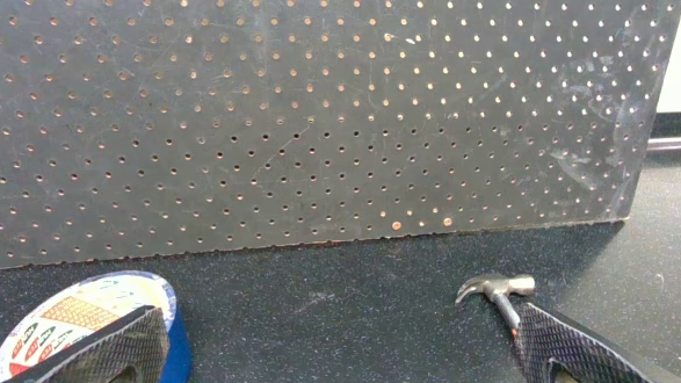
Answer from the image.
> What depth would a depth sensor at the camera report for the pegboard near (323,120) (metres)? Roughly is fine. Answer in JSON.
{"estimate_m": 0.32}
> Need depth of the hammer near (501,294) from the camera. Report lengths in metres. Roughly is fine. Answer in JSON.
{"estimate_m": 0.29}
> If you measured from the camera, would the tape near (60,318) or the surface at (511,271) be closer? Answer in JSON.
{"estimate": "tape near (60,318)"}
> Pick the farther one: the surface at (644,255) or the surface at (158,121). Answer in JSON.
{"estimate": "surface at (644,255)"}
> Find the distance between the surface at (420,298) and the camera. Report lengths in metres. Roughly is fine. Answer in JSON.
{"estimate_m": 0.30}
> Depth check: which is nearer the camera, the surface at (493,306) or the surface at (103,308)? Answer in JSON.
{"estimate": "surface at (103,308)"}
> From this vantage point, how far off is the surface at (273,63) (metres)? Roughly is fine. Answer in JSON.
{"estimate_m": 0.30}
